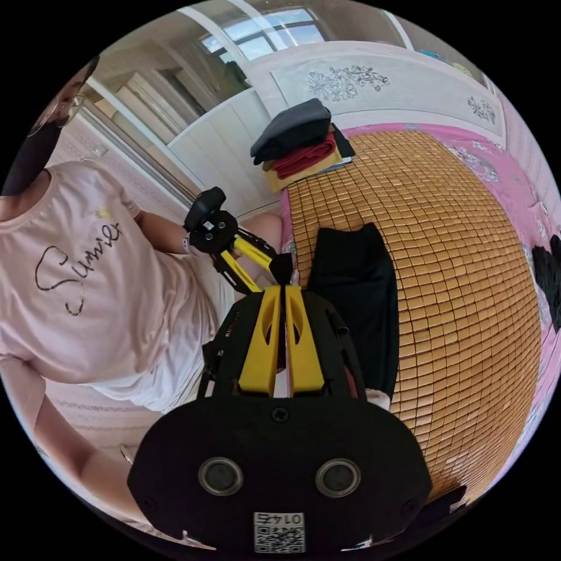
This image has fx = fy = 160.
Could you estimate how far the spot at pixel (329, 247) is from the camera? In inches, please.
Approximately 15.8 inches
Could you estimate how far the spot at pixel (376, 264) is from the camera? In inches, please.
Approximately 13.2 inches
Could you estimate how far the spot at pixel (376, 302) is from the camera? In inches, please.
Approximately 12.8 inches
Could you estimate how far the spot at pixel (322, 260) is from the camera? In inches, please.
Approximately 15.7 inches
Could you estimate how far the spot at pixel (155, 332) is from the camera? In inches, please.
Approximately 9.0 inches
